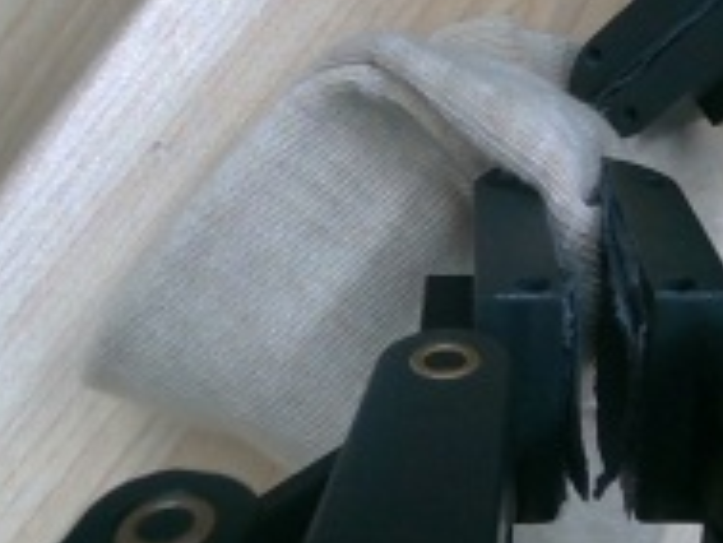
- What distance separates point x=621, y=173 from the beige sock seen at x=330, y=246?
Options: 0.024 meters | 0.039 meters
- 0.039 meters
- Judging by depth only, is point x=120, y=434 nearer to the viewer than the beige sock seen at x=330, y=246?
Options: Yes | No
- No
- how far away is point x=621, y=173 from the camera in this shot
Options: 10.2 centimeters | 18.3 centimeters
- 10.2 centimeters
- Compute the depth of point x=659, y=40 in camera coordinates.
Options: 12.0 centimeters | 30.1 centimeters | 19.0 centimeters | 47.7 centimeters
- 12.0 centimeters
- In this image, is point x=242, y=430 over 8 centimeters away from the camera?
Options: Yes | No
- Yes
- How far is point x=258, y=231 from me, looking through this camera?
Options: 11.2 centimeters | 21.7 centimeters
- 11.2 centimeters
